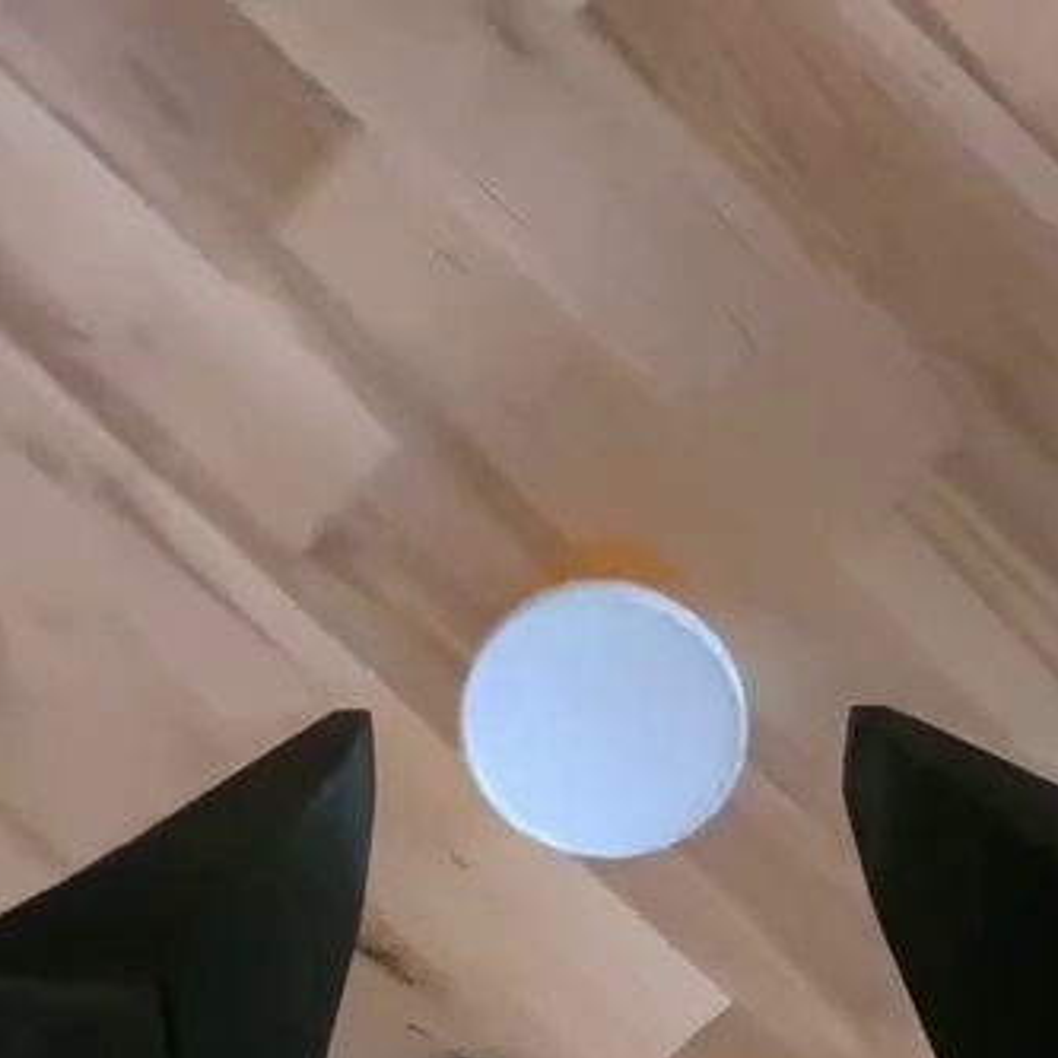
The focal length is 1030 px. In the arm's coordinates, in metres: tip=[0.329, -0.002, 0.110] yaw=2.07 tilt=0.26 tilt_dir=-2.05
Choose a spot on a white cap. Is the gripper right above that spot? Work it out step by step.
White cap: pixel (602, 687)
Where the gripper would land: (640, 656)
Offset right in the image ~ -0.006 m
Offset up in the image ~ -0.005 m
Image right, in the arm's axes = (cos(yaw), sin(yaw)) = (cos(2.07), sin(2.07)) = (-0.479, 0.878)
Image up, in the arm's axes = (-sin(yaw), cos(yaw)) = (-0.878, -0.479)
Move = offset right * image right + offset up * image up = -0.006 * (-0.479, 0.878) + (-0.005) * (-0.878, -0.479) = (0.007, -0.003) m
Goal = tip + move = (0.329, -0.002) + (0.007, -0.003) = (0.336, -0.005) m
Distance to move = sqrt(0.007**2 + (-0.003)**2) = 0.008 m
Lined up (within 0.02 m)? 0.008 < 0.02, so yes
